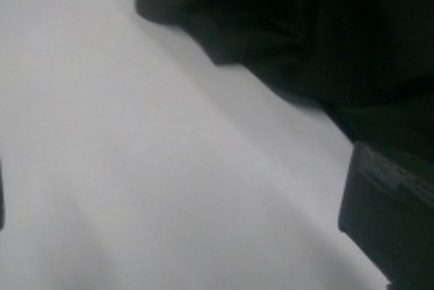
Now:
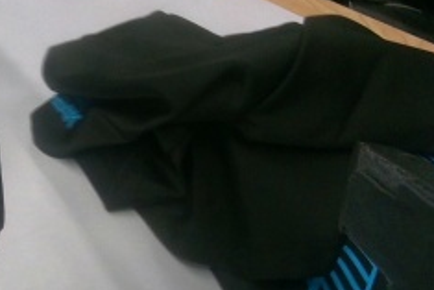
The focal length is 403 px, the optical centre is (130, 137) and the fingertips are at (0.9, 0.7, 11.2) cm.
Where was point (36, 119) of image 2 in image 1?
out of view
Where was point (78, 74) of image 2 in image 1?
out of view
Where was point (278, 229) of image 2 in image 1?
[426, 30]
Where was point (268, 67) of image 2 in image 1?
out of view
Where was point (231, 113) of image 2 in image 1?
out of view
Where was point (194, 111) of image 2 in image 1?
out of view
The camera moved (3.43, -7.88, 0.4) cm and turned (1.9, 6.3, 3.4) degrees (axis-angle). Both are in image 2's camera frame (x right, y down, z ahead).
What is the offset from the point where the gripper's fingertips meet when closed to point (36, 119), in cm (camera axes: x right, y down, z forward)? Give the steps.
In image 1: out of view, so can't triangulate
Depth ~ 26.6 cm
Right of the camera = (x - centre x) * depth / focal length = (36 - 130) * 26.6 / 403 = -6.2 cm
Down from the camera = (y - centre y) * depth / focal length = (119 - 137) * 26.6 / 403 = -1.2 cm
From the fingertips = (right, down, depth) - fingertips = (-6.2, -1.2, 26.6) - (0.9, 0.7, 11.2) = (-7.1, -1.9, 15.4) cm
Is that point where the fingertips would close? no
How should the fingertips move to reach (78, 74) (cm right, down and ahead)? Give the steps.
In image 1: out of view, so can't triangulate
Depth ~ 22.7 cm
Right of the camera = (x - centre x) * depth / focal length = (78 - 130) * 22.7 / 403 = -2.9 cm
Down from the camera = (y - centre y) * depth / focal length = (74 - 137) * 22.7 / 403 = -3.5 cm
From the fingertips = (right, down, depth) - fingertips = (-2.9, -3.5, 22.7) - (0.9, 0.7, 11.2) = (-3.8, -4.2, 11.5) cm
Is that point where the fingertips would close? no
